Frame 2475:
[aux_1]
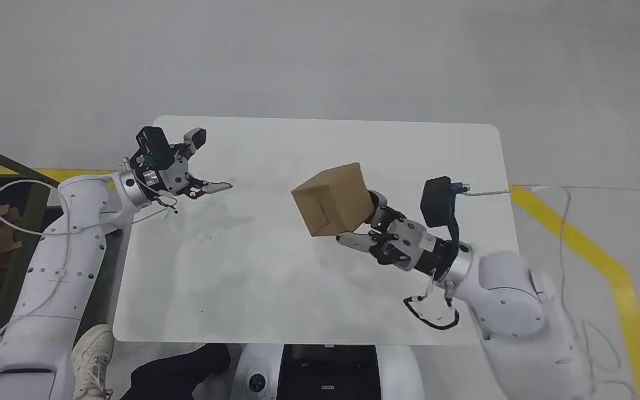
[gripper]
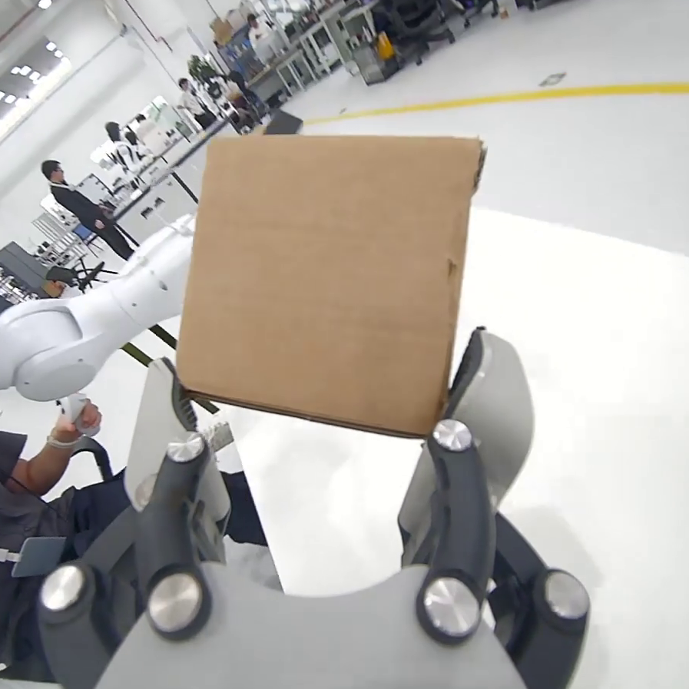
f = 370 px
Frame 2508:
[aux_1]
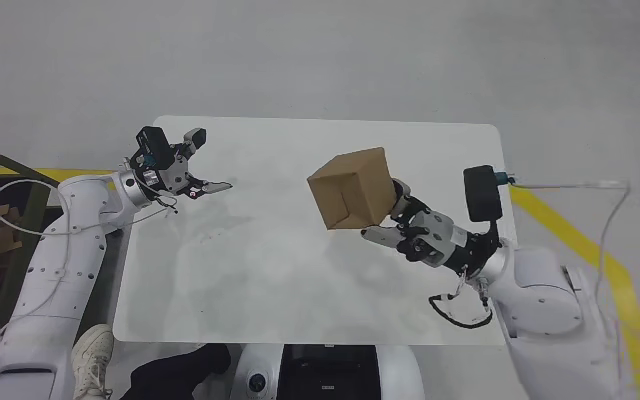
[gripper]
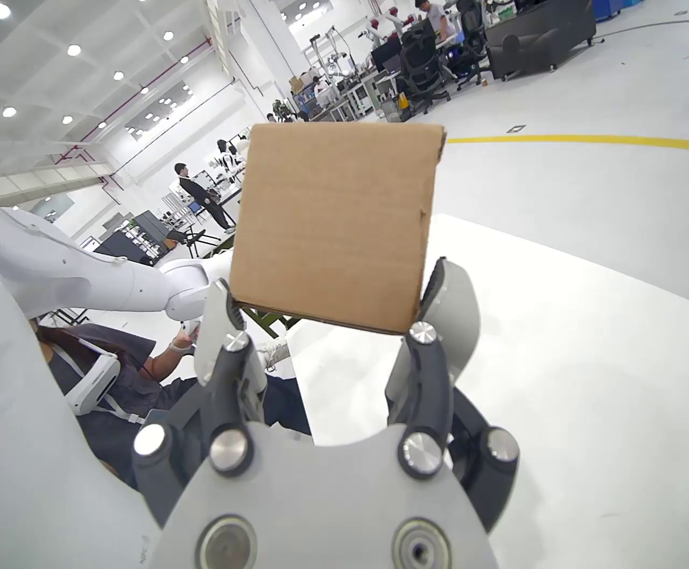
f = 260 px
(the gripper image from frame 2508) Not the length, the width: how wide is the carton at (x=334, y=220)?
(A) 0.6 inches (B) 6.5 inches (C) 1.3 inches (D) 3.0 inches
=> (D) 3.0 inches
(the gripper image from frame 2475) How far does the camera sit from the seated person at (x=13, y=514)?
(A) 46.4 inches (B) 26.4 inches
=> (B) 26.4 inches
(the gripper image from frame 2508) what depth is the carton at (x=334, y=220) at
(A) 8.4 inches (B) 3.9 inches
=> (B) 3.9 inches
